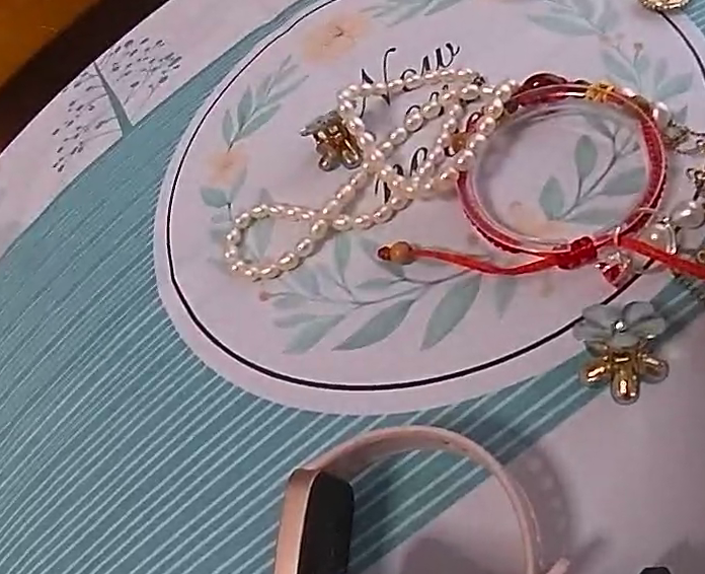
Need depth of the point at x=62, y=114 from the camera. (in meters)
The point at x=62, y=114 sits about 0.332 m away.

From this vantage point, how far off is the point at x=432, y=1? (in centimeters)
Depth: 23.5 cm.

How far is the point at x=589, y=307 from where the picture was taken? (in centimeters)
The depth is 14.5 cm.

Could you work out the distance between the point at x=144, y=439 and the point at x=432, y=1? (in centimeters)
Straight line: 19.4 cm.

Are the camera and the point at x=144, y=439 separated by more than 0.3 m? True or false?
False

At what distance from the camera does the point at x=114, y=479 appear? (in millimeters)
183 mm, roughly.

